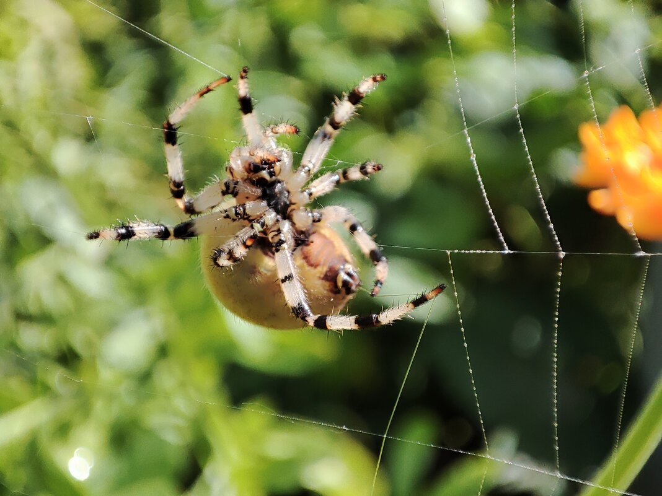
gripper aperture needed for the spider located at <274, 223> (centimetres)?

About 2.4 centimetres.

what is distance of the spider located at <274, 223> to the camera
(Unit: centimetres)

About 8.6 centimetres.

